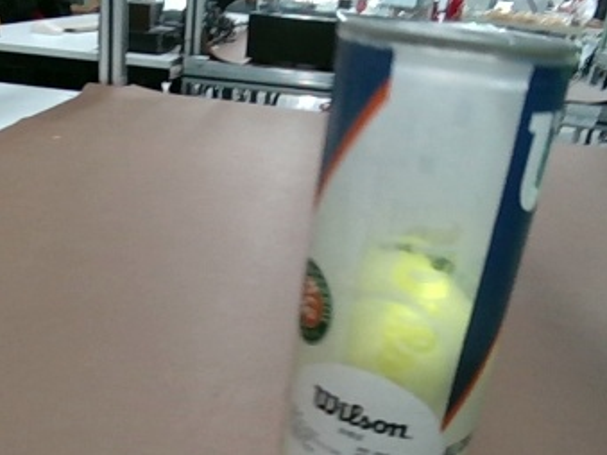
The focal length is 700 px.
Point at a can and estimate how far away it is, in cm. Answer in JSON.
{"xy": [444, 108], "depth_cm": 19.2}
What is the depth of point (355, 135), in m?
0.209
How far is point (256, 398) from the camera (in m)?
0.403
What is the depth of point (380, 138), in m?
0.203
